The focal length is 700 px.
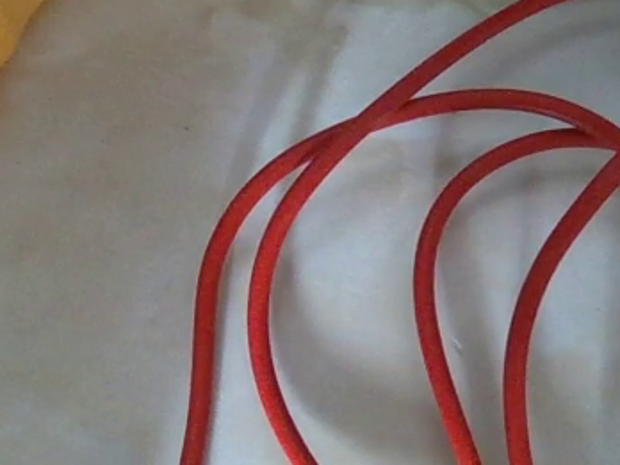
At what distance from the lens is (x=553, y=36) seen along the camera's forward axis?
0.432 ft

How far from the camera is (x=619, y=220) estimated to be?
115 millimetres

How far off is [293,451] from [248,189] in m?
0.04

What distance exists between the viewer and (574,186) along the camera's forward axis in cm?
11.8

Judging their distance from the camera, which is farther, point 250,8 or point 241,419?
point 250,8

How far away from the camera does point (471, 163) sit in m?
0.12

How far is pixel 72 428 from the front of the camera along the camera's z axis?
0.10m

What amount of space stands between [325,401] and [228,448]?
0.02 metres

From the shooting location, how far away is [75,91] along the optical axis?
0.420 ft

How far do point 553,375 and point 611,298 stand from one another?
0.02m

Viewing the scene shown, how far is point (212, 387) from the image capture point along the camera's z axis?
104 mm

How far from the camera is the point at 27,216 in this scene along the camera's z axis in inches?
4.63

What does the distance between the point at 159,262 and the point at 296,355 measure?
27 mm

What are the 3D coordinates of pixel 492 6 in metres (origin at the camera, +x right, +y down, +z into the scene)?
(0.034, -0.042, 0.135)

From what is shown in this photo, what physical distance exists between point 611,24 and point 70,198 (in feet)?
0.34

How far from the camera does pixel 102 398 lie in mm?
104

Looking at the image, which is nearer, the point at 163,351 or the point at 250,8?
the point at 163,351

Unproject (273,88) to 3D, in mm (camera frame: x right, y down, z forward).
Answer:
(-6, -25, 128)

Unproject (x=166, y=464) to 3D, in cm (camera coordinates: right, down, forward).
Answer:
(-2.1, 3.4, 10.0)

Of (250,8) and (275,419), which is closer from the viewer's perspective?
(275,419)

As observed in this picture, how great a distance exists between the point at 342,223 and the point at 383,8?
4.5cm
